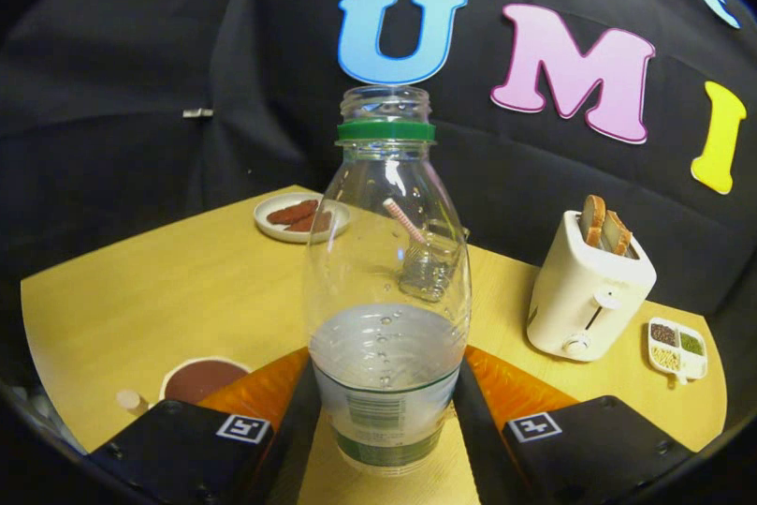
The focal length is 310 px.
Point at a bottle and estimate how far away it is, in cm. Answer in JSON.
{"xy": [388, 262], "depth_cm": 9.0}
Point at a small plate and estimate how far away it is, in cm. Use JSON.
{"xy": [297, 237], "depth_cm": 51.2}
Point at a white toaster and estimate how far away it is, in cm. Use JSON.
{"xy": [592, 286], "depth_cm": 26.0}
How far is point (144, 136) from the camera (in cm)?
63.1
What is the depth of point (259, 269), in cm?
43.3
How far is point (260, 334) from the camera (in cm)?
30.5
